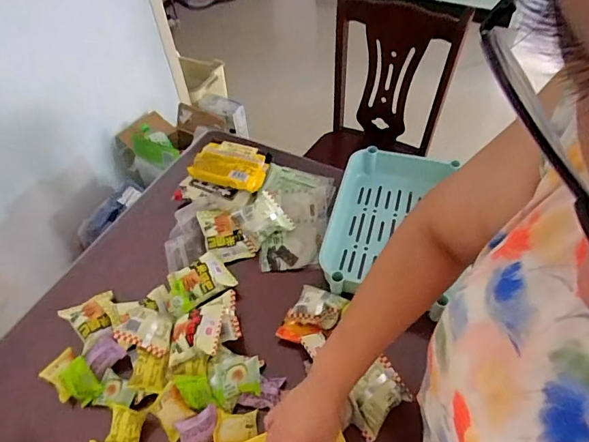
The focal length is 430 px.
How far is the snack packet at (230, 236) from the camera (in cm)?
87.8
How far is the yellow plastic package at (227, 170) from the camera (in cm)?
94.6
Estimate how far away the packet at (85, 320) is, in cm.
77.1
